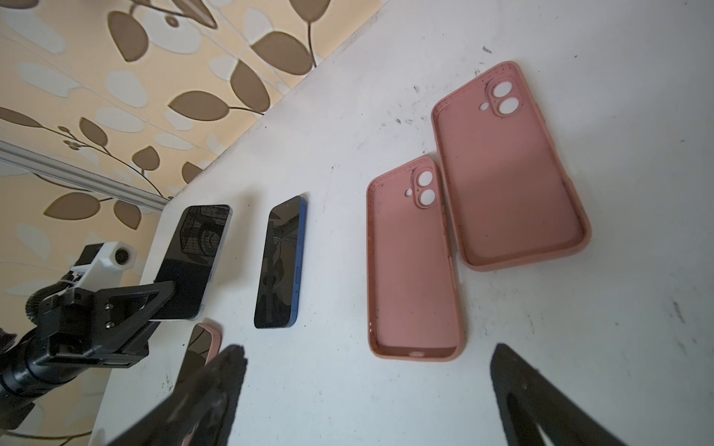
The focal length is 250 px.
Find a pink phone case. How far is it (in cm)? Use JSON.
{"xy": [415, 329], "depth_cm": 18.5}
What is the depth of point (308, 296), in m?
0.266
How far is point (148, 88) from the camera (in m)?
0.486
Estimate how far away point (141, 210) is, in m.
0.766
